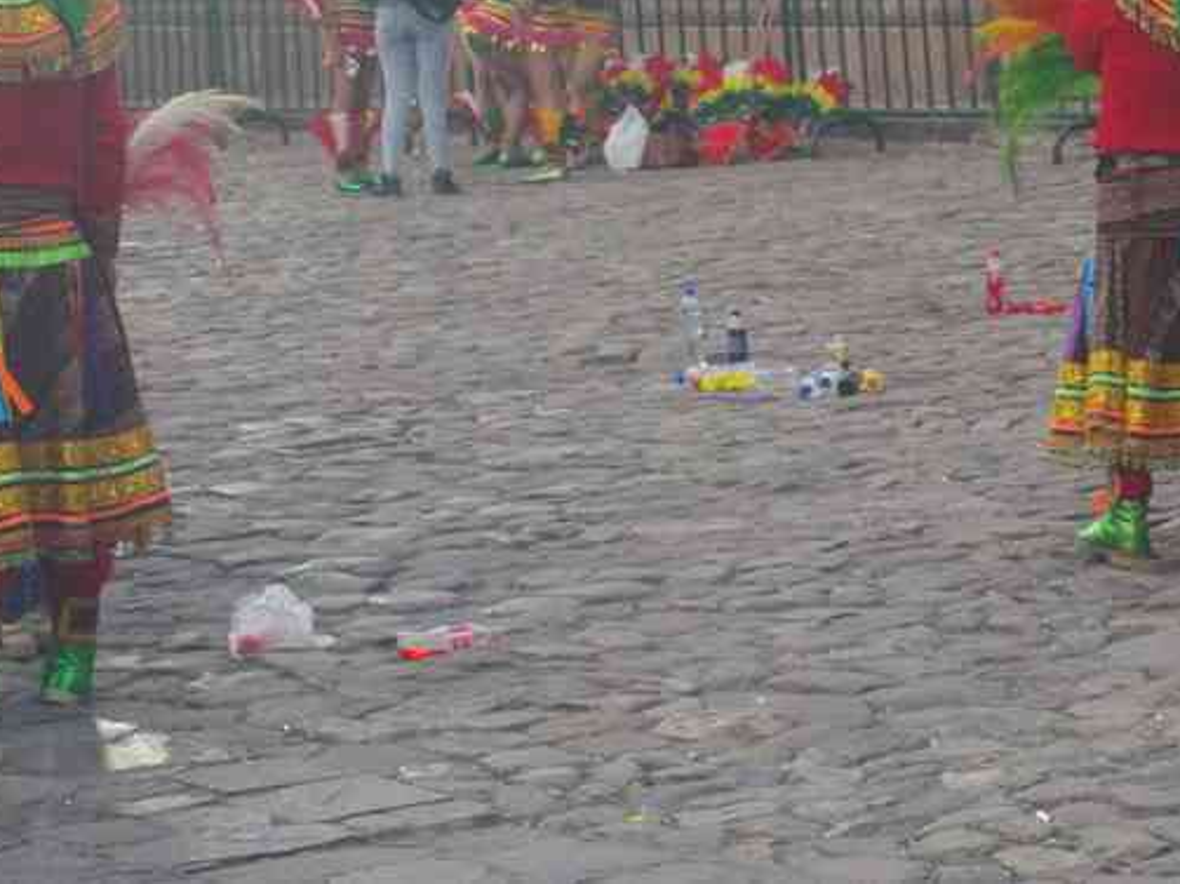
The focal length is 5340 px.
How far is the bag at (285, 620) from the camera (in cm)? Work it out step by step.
Endpoints: (226, 642), (331, 642)
Actual size ≈ 21.0 cm
Apparent size = 331 - 226 = 105 px
Depth = focal length · actual size / apparent size = 5340 · 21.0 / 105 = 1068.0 cm
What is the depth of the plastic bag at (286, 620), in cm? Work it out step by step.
Endpoints: (226, 641), (333, 641)
Actual size ≈ 21.2 cm
Apparent size = 333 - 226 = 107 px
Depth = focal length · actual size / apparent size = 5340 · 21.2 / 107 = 1058.0 cm
